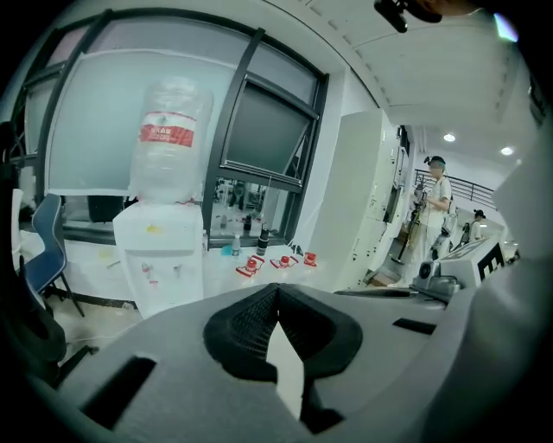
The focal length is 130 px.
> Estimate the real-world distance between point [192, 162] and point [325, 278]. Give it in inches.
Around 50.6 inches, point to point.
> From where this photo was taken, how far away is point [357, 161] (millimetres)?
Depth: 932 millimetres.
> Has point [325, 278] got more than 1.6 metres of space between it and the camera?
No
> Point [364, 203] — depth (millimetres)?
Around 884 millimetres.
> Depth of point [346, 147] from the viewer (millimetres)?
It's roughly 1008 millimetres from the lens.
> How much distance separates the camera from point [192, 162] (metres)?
Roughly 0.395 metres.
